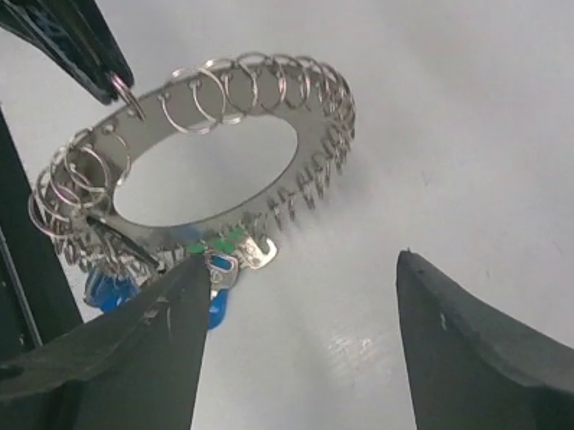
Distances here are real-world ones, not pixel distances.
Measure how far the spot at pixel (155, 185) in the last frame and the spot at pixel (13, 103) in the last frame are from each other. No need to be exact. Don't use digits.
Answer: Five inches.
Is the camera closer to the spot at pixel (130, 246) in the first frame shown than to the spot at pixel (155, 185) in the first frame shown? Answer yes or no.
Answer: Yes.
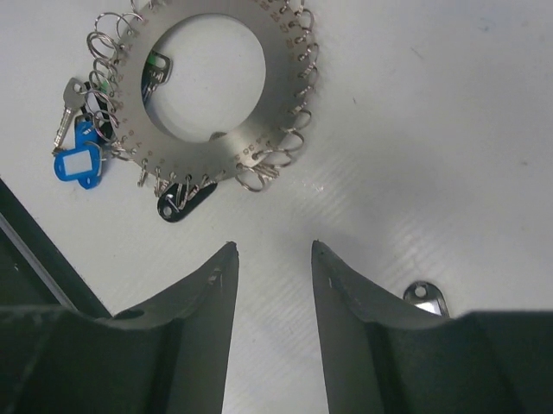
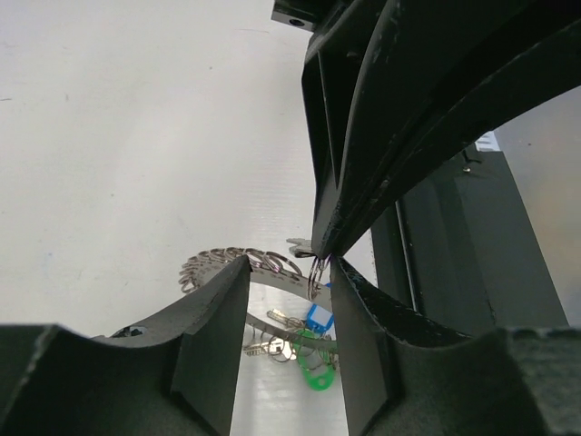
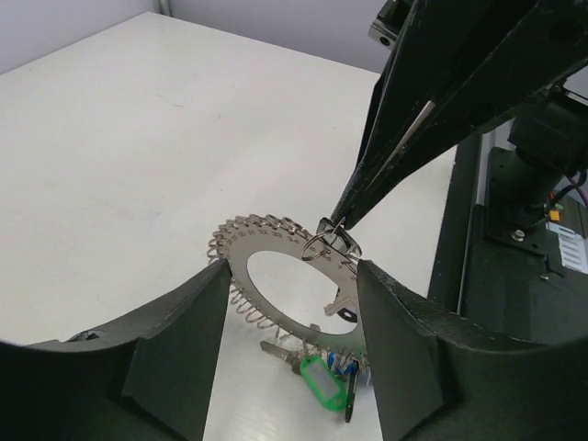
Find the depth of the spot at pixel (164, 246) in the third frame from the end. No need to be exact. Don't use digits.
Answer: Nine inches.
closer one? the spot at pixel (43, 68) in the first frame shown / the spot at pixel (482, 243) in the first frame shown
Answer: The spot at pixel (482, 243) in the first frame shown.
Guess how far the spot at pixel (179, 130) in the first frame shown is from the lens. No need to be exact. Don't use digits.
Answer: Eight inches.
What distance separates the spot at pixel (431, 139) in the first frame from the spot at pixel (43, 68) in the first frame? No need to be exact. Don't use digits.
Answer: Eleven inches.
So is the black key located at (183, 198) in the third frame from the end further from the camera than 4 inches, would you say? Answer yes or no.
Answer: Yes.
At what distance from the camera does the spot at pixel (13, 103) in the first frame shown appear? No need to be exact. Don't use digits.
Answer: Sixteen inches.
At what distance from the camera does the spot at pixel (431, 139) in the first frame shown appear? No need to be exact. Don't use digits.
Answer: Fourteen inches.
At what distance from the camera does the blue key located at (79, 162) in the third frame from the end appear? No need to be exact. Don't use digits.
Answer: Ten inches.
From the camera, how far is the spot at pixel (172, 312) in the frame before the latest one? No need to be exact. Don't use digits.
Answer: Three inches.
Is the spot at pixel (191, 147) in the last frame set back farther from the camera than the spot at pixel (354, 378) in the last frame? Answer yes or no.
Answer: Yes.
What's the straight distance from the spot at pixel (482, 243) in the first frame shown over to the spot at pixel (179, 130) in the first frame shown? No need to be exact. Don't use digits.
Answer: Eight inches.
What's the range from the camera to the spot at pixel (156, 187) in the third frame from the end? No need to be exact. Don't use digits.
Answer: Nine inches.
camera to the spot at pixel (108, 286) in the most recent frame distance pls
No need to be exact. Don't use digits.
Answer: Thirteen inches.
